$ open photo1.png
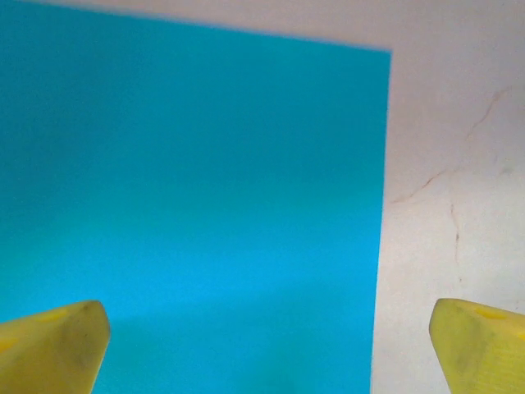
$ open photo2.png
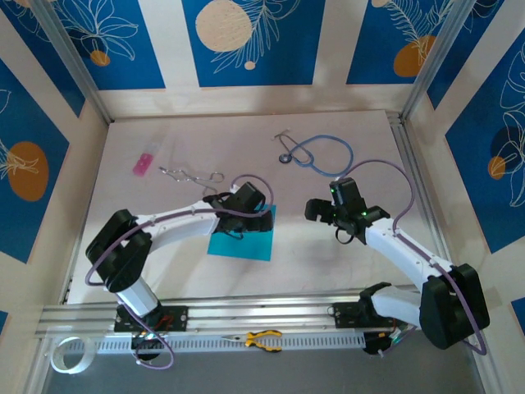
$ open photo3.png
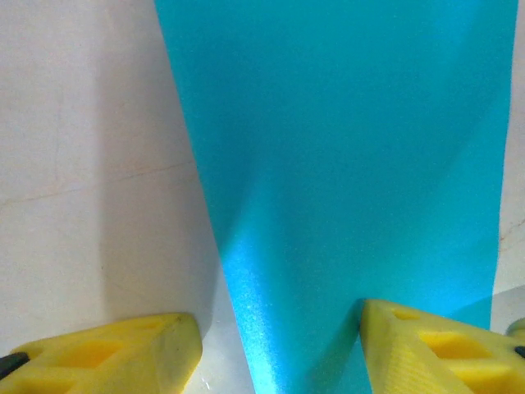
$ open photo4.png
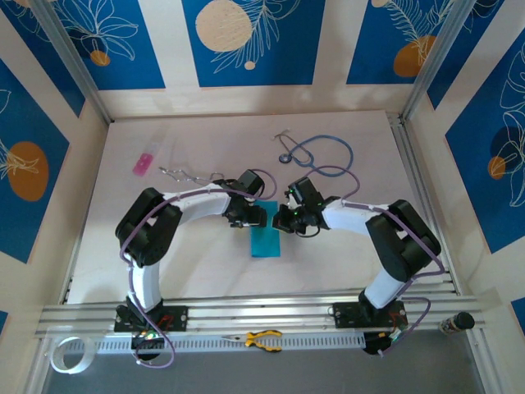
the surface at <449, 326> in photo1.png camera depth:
85 mm
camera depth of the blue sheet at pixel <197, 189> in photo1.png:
135 mm
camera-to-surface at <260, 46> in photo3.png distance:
67 mm
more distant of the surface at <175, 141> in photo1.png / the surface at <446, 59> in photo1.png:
the surface at <446, 59> in photo1.png
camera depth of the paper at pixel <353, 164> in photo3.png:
82 mm
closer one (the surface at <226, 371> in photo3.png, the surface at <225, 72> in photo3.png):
the surface at <225, 72> in photo3.png
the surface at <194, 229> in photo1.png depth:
136 mm
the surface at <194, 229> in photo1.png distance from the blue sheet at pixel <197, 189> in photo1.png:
17 mm
